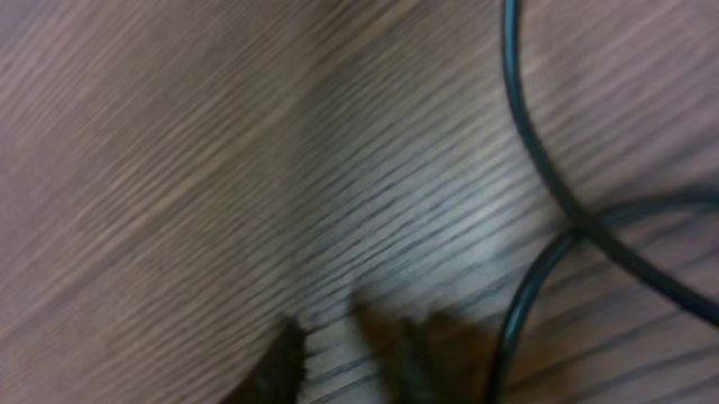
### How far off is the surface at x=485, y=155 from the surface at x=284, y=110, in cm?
around 7.7 cm

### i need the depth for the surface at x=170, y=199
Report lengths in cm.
around 16.0 cm

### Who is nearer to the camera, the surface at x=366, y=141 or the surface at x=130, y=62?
the surface at x=366, y=141

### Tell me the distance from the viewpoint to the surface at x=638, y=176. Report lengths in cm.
around 9.7 cm

